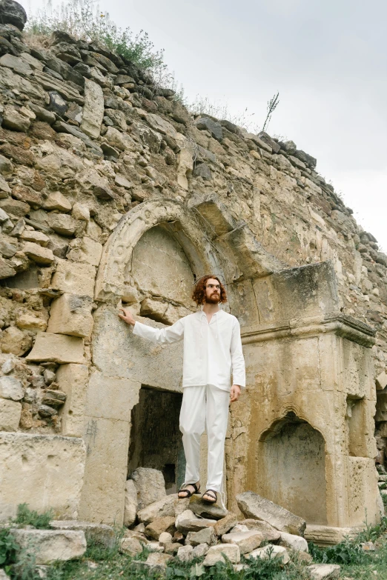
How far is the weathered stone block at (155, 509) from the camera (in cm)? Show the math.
Edge pixels: (136, 514), (176, 503)
Physical size ~ 29.6 cm
Size in the image = sqrt((176 - 136)**2 + (514 - 503)**2) = 41 px
Focal length ~ 520 px
Distance = focal length * physical size / size in the image = 520 * 29.6 / 41 = 375.4 cm
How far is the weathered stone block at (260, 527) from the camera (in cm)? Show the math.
Edge pixels: (244, 519), (277, 541)
Physical size ~ 26.7 cm
Size in the image = sqrt((277 - 244)**2 + (541 - 519)**2) = 40 px
Distance = focal length * physical size / size in the image = 520 * 26.7 / 40 = 347.1 cm
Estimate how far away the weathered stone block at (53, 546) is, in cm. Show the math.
Edge pixels: (16, 541), (86, 543)
Physical size ~ 33.3 cm
Size in the image = sqrt((86 - 16)**2 + (543 - 541)**2) = 70 px
Distance = focal length * physical size / size in the image = 520 * 33.3 / 70 = 247.4 cm
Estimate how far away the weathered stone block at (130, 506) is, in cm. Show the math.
Edge pixels: (130, 479), (129, 527)
Physical size ~ 36.1 cm
Size in the image = sqrt((130 - 129)**2 + (527 - 479)**2) = 48 px
Distance = focal length * physical size / size in the image = 520 * 36.1 / 48 = 391.1 cm
